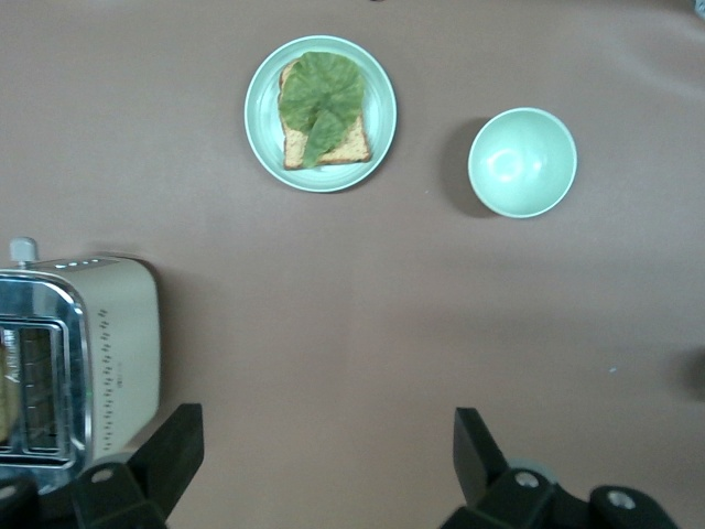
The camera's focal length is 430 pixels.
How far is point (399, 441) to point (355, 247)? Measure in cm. 29.8cm.
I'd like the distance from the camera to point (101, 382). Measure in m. 0.470m.
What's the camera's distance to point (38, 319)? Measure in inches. 17.2in.
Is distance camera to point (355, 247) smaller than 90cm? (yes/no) Yes.
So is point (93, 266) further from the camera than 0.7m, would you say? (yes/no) No.
